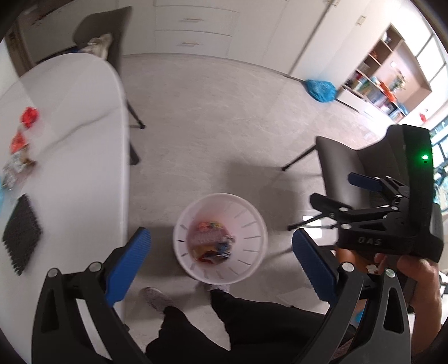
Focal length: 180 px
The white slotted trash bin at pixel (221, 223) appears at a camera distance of 2.2 feet.
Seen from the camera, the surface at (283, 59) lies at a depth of 5.0 feet.
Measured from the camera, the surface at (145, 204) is 3.0 feet away.
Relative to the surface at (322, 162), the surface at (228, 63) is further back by 2.8 feet.
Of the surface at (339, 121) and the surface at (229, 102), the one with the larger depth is the surface at (339, 121).
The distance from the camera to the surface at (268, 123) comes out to 4.5 feet.
